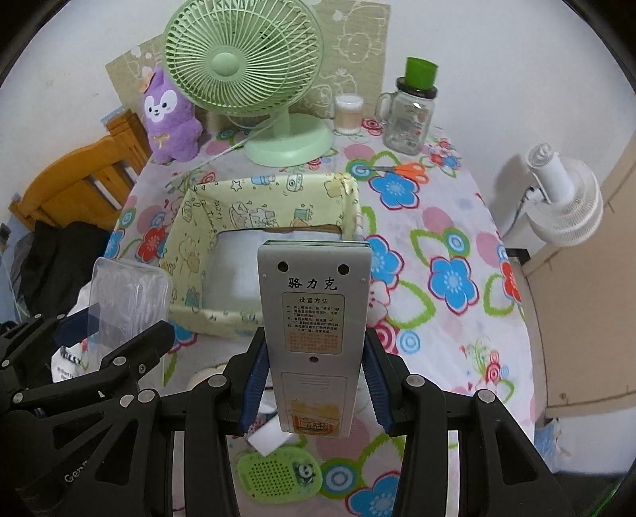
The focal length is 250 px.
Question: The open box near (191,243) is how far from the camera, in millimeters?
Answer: 254

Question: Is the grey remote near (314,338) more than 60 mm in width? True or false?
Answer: False

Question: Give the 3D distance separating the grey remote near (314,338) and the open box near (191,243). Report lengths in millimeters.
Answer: 218

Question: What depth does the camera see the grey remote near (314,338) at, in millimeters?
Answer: 101

